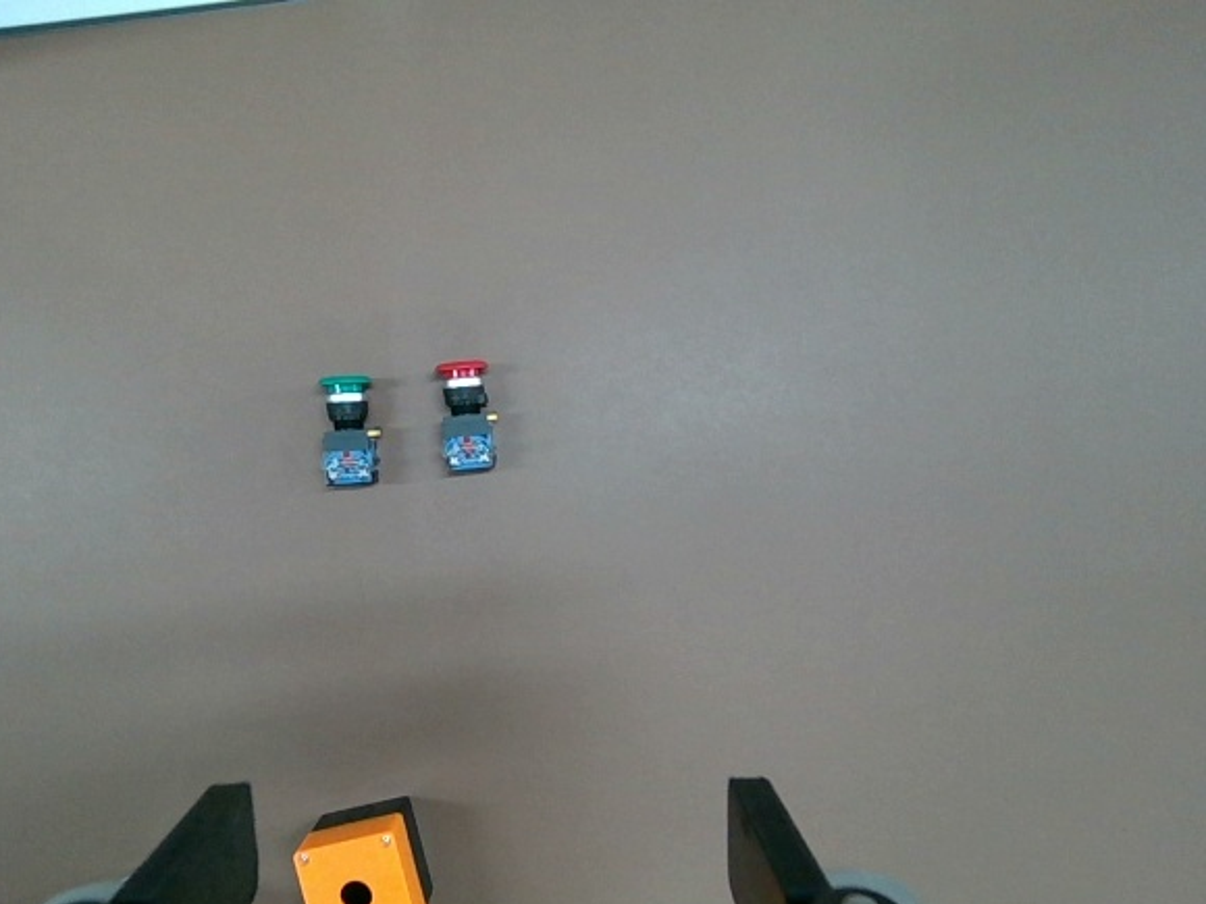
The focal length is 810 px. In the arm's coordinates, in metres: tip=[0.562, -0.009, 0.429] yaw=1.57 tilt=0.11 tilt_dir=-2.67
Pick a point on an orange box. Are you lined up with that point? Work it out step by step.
Orange box: pixel (362, 871)
Spot straight below the gripper: (554, 569)
Gap right in the picture ~ -0.134 m
Gap up in the picture ~ -0.202 m
Picture right, in the arm's axes = (cos(yaw), sin(yaw)) = (cos(1.57), sin(1.57)) = (0.001, 1.000)
Picture up, in the arm's axes = (-sin(yaw), cos(yaw)) = (-1.000, 0.001)
Move = gap right * picture right + gap up * picture up = -0.134 * (0.001, 1.000) + (-0.202) * (-1.000, 0.001) = (0.202, -0.134) m
Target = tip + move = (0.562, -0.009) + (0.202, -0.134) = (0.764, -0.143) m
Distance to move = sqrt(0.202**2 + (-0.134)**2) = 0.242 m
Lined up (within 0.02 m)? 0.242 >= 0.02, so no
